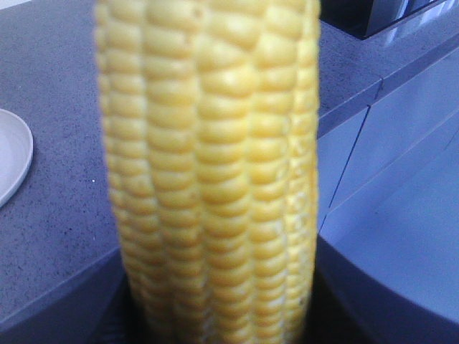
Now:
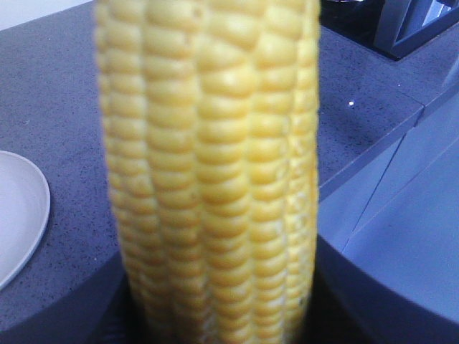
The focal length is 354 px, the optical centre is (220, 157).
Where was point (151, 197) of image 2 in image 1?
moved
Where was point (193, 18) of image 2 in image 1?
moved
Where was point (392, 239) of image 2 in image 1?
[377, 224]
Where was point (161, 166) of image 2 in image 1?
moved
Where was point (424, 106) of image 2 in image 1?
[382, 79]
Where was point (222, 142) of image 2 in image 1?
moved
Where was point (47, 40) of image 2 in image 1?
[41, 18]
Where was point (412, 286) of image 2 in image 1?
[394, 267]
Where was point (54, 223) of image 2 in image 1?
[38, 167]
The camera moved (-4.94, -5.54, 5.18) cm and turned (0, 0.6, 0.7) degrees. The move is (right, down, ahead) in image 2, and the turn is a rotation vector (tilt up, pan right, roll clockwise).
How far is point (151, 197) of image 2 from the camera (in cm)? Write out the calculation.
In image 1: it moved, so can't triangulate
Depth ≈ 6.8 cm
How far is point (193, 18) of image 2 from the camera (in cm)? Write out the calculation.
In image 1: it moved, so can't triangulate
Depth ≈ 5.6 cm
